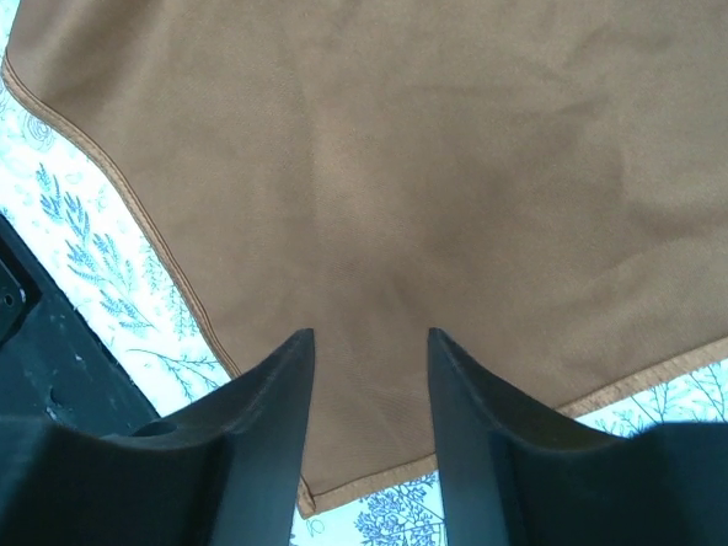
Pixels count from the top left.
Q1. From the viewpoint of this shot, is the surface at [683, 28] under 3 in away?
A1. No.

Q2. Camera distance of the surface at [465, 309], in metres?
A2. 0.195 m.

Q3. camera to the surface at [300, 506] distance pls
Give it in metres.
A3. 0.244 m.

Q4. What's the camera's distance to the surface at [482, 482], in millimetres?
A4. 68 mm.

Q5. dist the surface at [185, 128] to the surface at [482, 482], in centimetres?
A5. 21.2 cm.

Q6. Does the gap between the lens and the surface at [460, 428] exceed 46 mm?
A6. Yes.

